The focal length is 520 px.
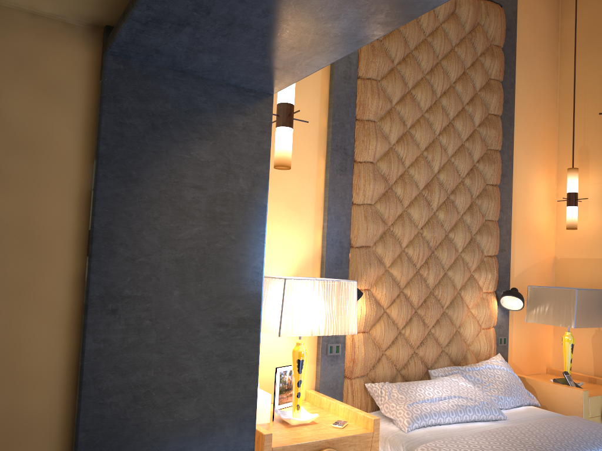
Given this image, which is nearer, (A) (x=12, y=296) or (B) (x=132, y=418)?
(A) (x=12, y=296)

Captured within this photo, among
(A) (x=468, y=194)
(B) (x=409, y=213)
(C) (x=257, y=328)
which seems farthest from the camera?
(A) (x=468, y=194)

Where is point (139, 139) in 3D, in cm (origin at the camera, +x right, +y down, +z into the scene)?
(-51, -30, 163)

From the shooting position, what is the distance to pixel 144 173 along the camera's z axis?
5.37 feet

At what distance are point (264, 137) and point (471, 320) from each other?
9.37 feet

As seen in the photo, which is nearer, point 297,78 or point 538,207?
point 297,78

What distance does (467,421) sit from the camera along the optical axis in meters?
3.33

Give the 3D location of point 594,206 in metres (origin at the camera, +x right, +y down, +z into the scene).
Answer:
(2.56, -0.26, 4.55)

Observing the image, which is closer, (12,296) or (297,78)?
(12,296)

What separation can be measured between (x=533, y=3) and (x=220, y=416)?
471cm

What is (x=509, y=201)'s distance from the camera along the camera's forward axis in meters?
4.42

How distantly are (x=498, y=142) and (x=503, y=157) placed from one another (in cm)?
16

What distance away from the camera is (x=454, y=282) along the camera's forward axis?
158 inches

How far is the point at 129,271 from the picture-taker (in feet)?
5.26

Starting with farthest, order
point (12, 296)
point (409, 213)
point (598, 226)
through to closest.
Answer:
point (598, 226) > point (409, 213) > point (12, 296)

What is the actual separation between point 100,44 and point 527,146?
4.04 m

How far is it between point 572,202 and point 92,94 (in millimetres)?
4139

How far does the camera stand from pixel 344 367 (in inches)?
137

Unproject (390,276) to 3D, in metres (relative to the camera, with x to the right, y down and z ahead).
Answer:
(0.63, 0.29, 3.67)

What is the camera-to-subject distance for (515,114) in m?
4.58

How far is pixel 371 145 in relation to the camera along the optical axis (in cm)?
358

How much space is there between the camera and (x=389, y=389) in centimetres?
345

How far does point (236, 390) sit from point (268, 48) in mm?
1110
